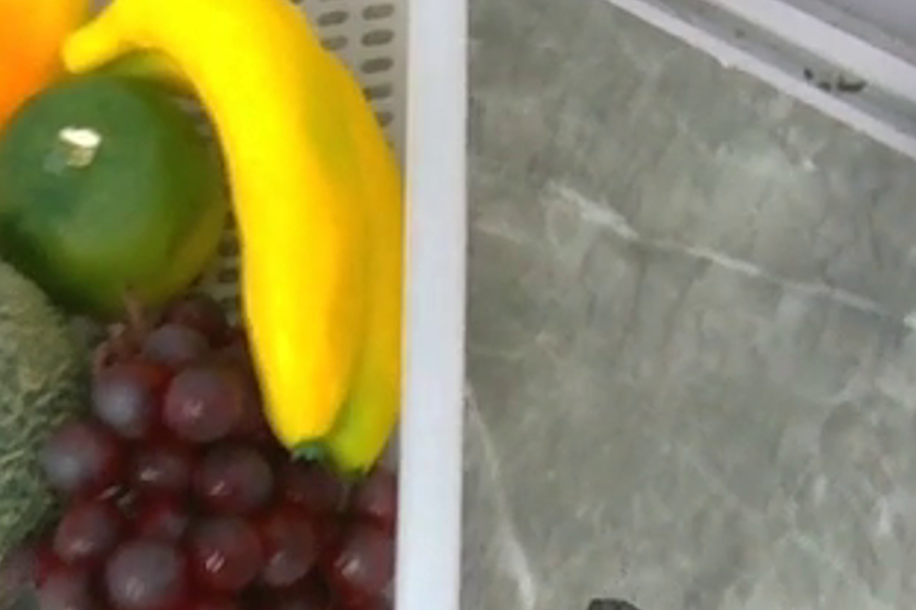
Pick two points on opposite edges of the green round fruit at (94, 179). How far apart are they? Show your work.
Real size: about 7.3 cm
Edge pixels: (31, 98), (181, 291)
Size in pixels = sqrt((181 - 31)^2 + (291 - 98)^2) = 244 px
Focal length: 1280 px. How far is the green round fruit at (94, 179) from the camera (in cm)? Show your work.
Distance from the camera = focal length * real size / size in pixels = 1280 * 7.3 / 244 = 38.3 cm
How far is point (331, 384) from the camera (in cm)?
33.5
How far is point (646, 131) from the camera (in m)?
0.382
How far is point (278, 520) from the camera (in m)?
0.337
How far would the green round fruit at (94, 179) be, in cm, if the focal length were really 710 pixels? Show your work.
Distance from the camera = focal length * real size / size in pixels = 710 * 7.3 / 244 = 21.2 cm
